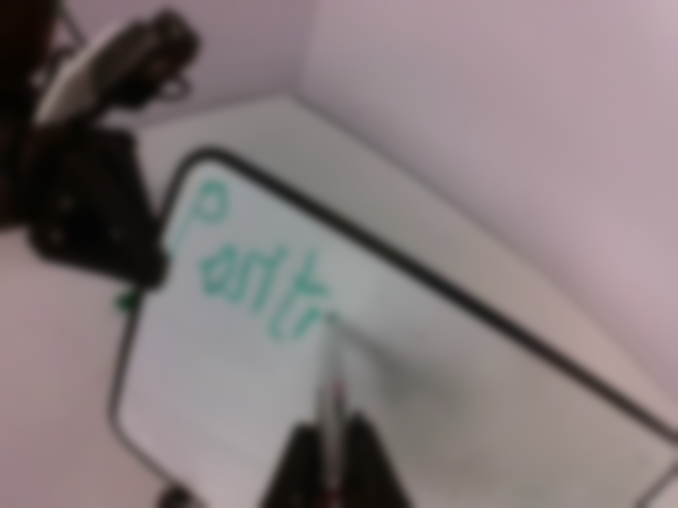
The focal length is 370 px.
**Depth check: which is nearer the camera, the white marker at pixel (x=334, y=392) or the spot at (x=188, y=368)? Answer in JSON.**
{"value": "white marker at pixel (x=334, y=392)"}

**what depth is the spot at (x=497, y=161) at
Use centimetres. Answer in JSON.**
{"value_cm": 51.6}

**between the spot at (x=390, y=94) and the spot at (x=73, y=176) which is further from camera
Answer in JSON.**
{"value": "spot at (x=390, y=94)"}

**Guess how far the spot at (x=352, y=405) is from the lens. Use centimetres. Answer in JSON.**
{"value_cm": 14.0}

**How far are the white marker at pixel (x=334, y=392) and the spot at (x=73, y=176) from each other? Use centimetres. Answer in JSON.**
{"value_cm": 15.1}

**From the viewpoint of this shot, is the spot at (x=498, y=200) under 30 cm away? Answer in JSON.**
{"value": false}

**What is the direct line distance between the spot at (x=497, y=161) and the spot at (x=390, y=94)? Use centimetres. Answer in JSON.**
{"value_cm": 22.7}

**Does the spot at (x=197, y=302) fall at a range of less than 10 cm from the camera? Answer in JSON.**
{"value": false}

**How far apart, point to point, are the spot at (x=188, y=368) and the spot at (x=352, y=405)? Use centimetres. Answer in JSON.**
{"value_cm": 8.6}

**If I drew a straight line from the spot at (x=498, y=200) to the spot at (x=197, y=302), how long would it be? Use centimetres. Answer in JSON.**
{"value_cm": 51.5}

